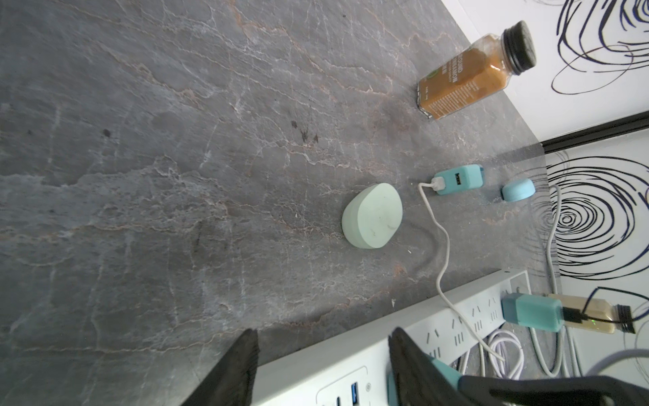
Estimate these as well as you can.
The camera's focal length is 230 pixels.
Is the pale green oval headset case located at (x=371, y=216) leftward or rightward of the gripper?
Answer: right
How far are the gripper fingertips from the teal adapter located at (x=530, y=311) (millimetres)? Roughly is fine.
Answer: 283
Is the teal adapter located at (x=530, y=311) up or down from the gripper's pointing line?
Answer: down
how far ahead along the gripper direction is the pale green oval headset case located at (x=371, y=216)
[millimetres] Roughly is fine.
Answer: 91
